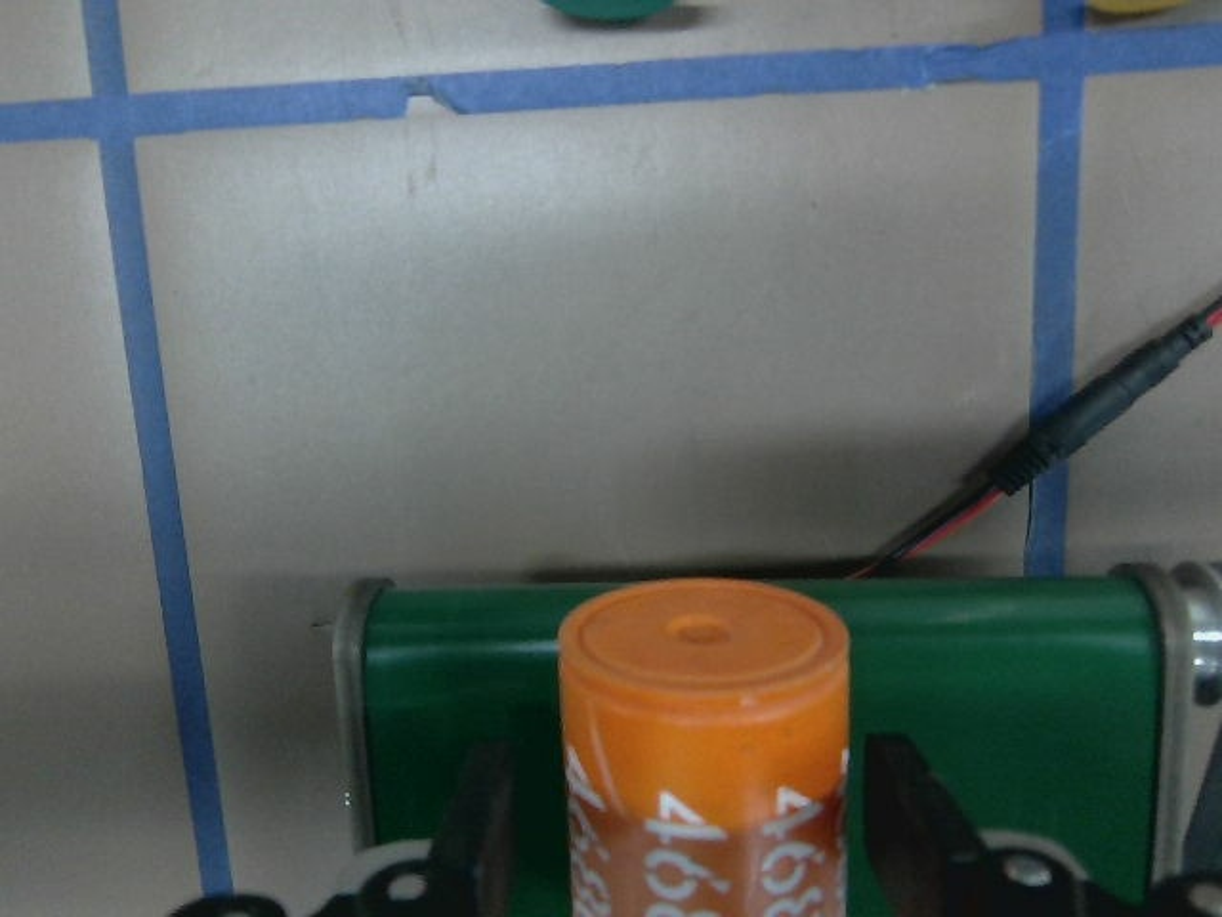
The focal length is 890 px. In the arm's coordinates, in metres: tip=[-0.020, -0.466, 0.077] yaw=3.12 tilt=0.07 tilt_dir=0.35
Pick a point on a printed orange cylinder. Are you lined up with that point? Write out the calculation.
Printed orange cylinder: at (701, 686)
Where the gripper would land: (685, 779)
Error right in the picture ≈ 0.002 m
Error up in the picture ≈ 0.029 m
Picture right, in the arm's axes = (cos(yaw), sin(yaw)) = (cos(3.12), sin(3.12)) = (-1.000, 0.022)
Picture up, in the arm's axes = (-sin(yaw), cos(yaw)) = (-0.022, -1.000)
Move = error right × picture right + error up × picture up = 0.002 × (-1.000, 0.022) + 0.029 × (-0.022, -1.000) = (-0.003, -0.029) m
New position = tip + move = (-0.020, -0.466) + (-0.003, -0.029) = (-0.023, -0.495) m
Distance to move = √((-0.003)² + (-0.029)²) = 0.029 m
Lined up (within 0.02 m)? 0.029 ≥ 0.02, so no
